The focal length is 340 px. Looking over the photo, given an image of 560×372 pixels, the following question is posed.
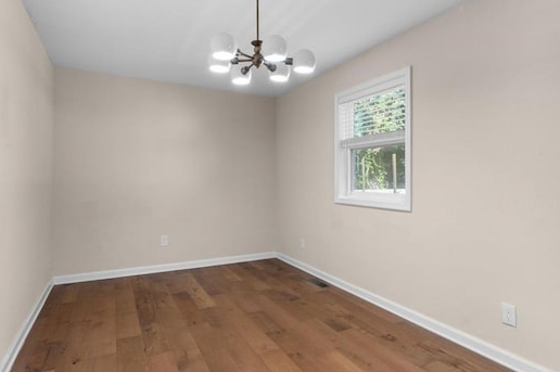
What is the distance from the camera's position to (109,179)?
400 cm

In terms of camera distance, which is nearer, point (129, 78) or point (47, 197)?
point (47, 197)

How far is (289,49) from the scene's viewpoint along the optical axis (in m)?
3.13

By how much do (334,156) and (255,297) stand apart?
5.58 ft

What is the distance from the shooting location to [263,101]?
4918mm

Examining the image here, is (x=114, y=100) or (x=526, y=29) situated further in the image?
(x=114, y=100)

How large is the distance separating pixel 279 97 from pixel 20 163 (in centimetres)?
334

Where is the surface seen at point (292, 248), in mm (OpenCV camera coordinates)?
(172, 852, 4589)

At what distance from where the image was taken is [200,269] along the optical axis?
4.36 meters

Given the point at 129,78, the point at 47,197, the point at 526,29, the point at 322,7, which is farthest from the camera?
the point at 129,78

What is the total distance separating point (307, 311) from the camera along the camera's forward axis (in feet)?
9.77

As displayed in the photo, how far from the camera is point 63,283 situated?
3.77 metres

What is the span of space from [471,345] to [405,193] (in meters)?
1.18

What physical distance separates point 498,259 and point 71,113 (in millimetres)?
4304

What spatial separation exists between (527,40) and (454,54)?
19.4 inches

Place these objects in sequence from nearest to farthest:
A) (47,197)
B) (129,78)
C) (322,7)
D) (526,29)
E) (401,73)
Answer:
(526,29) → (322,7) → (401,73) → (47,197) → (129,78)

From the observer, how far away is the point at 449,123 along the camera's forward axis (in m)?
2.47

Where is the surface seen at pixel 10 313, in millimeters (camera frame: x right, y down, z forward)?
(-1694, 803, 2145)

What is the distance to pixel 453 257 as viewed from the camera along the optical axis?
8.01ft

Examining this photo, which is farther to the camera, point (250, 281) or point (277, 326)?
point (250, 281)

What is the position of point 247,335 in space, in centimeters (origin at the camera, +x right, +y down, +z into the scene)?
(-24, 112, 254)

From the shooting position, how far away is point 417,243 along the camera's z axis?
2727 millimetres

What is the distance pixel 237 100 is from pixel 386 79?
92.6 inches
